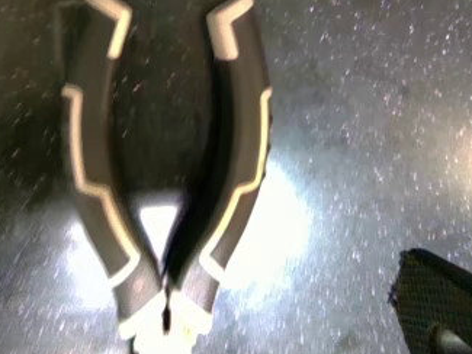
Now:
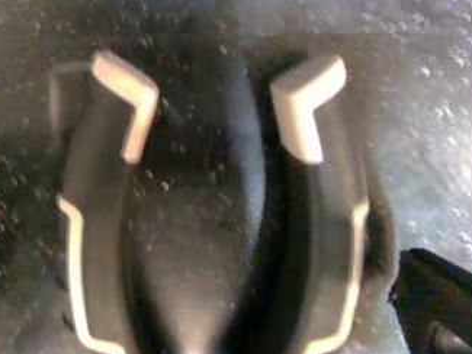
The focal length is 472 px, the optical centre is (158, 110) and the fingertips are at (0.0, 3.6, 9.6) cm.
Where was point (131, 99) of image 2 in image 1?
[114, 16]
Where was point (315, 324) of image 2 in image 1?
[239, 172]
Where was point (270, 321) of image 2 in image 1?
[209, 185]
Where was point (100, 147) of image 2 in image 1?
[93, 51]
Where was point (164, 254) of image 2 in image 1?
[135, 139]
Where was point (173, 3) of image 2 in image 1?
out of view
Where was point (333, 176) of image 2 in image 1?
[246, 68]
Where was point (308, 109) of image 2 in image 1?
[228, 22]
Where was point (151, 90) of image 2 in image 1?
[128, 11]
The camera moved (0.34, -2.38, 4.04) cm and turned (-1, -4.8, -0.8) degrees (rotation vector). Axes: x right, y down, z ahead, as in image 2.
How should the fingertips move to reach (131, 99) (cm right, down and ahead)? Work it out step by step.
In image 1: (114, 16)
Lens distortion: small
With the camera's turn undone = (114, 16) rotated by (1, 4.8, 0.8) degrees = (155, 7)
Shift in y = 7 − 99 = -92 px
Pixels from centre = 7 − 110 = -103 px
Depth = (focal length × move down − pixels from centre × move ahead) / shift = (472 × (-2.38) − (-103) × 4.04) / (-92) = (-1123.36 − (-416.12)) / (-92) = -707.24 / (-92) = 7.7 cm
Right of the camera = (x − centre x) × depth / focal length = (131 − 158) × 7.7 / 472 = -0.4 cm
Down from the camera = (y − centre y) × depth / focal length = (99 − 110) × 7.7 / 472 = -0.2 cm
From the fingertips = (right, down, depth) − fingertips = (-0.4, -0.2, 7.7) − (0.0, 3.6, 9.6) = (-0.4, -3.8, -1.9) cm
Is that point where the fingertips would close? no
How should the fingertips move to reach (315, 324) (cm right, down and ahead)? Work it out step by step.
In image 1: (239, 172)
Lens distortion: small
With the camera's turn undone = (239, 172) rotated by (1, 4.8, 0.8) degrees = (279, 166)
Shift in y = 166 − 324 = -158 px
Pixels from centre = 166 − 110 = 56 px
Depth = (focal length × move down − pixels from centre × move ahead) / shift = (472 × (-2.38) − 56 × 4.04) / (-158) = (-1123.36 − 226.24) / (-158) = -1349.6 / (-158) = 8.5 cm
Right of the camera = (x − centre x) × depth / focal length = (315 − 158) × 8.5 / 472 = 2.8 cm
Down from the camera = (y − centre y) × depth / focal length = (324 − 110) × 8.5 / 472 = 3.9 cm
From the fingertips = (right, down, depth) − fingertips = (2.8, 3.9, 8.5) − (0.0, 3.6, 9.6) = (2.8, 0.3, -1.1) cm
Is that point where the fingertips would close? maybe
